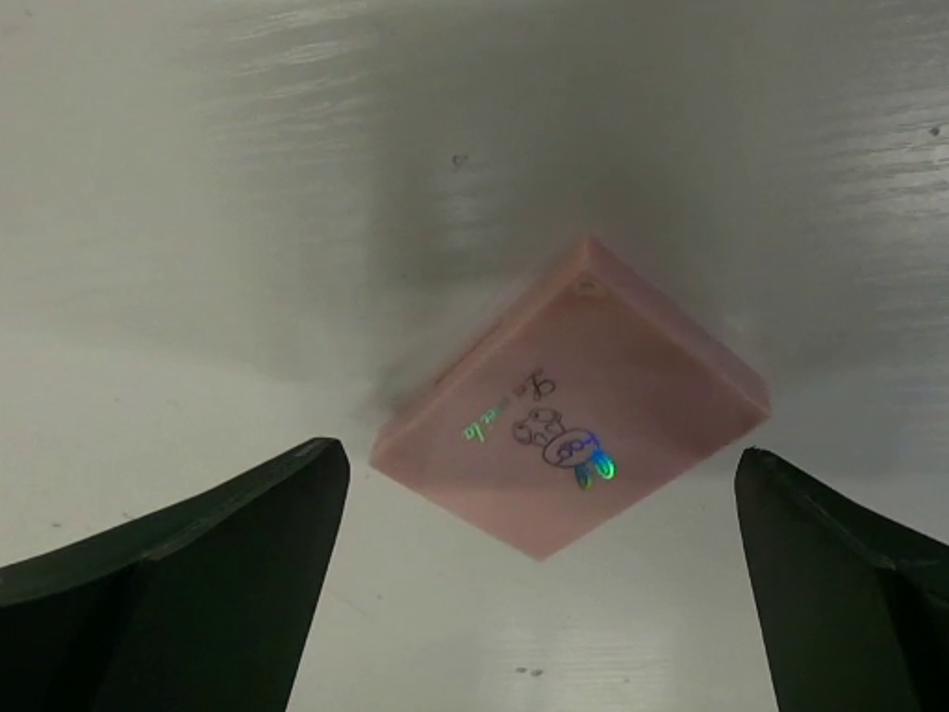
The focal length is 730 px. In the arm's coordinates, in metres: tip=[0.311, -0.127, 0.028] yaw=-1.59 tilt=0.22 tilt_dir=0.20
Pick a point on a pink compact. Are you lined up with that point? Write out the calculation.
Pink compact: pixel (575, 418)
Where the gripper would land: (538, 436)
Error right in the image ≈ 0.008 m
Error up in the image ≈ 0.005 m
Image right, in the arm's axes = (cos(yaw), sin(yaw)) = (cos(-1.59), sin(-1.59)) = (-0.019, -1.000)
Image up, in the arm's axes = (-sin(yaw), cos(yaw)) = (1.000, -0.019)
Move = error right · image right + error up · image up = 0.008 · (-0.019, -1.000) + 0.005 · (1.000, -0.019) = (0.005, -0.008) m
New position = tip + move = (0.311, -0.127) + (0.005, -0.008) = (0.316, -0.135) m
Length of the move = √(0.005² + (-0.008)²) = 0.009 m
Lined up (within 0.02 m)? 0.009 < 0.02, so yes
